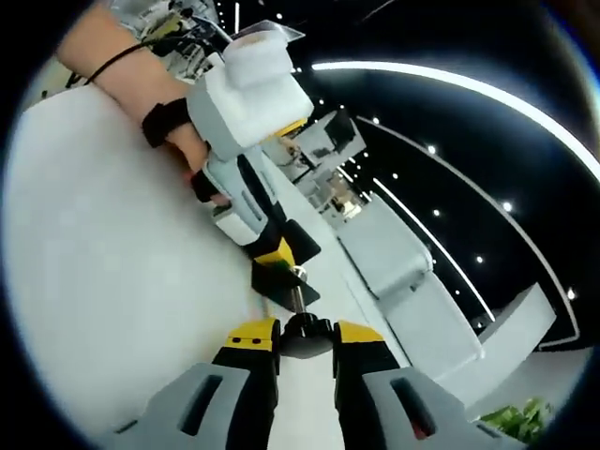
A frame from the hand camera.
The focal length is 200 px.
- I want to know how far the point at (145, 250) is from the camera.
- 7.8 centimetres
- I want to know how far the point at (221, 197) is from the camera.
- 12.5 centimetres
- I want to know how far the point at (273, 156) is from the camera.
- 206.9 centimetres
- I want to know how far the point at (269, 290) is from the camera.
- 15.2 centimetres
